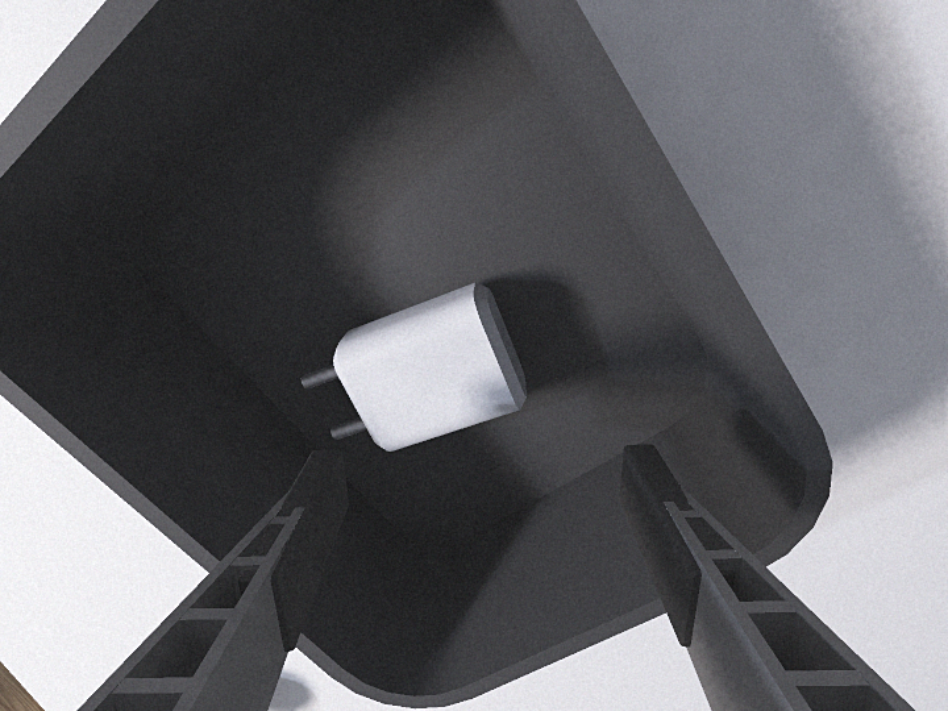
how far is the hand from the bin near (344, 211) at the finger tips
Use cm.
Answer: around 8.4 cm
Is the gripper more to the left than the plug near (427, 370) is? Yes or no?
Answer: no
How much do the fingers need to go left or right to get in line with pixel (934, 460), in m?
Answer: 0.150 m right
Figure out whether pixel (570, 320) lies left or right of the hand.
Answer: right
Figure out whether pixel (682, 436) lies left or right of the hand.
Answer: right
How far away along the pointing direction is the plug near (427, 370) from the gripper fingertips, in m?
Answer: around 0.029 m
